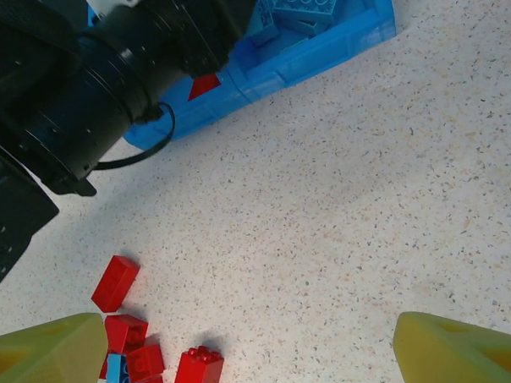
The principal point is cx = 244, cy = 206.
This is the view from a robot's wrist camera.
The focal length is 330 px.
Q: Along the camera's axes (x right, y down, z forward), how many cm is the red legos from the gripper's fingertips in x, in y, and in z? Make each value positive if it lies on that axis's positive side of the fingertips.
A: (-12.1, 13.0, 29.1)
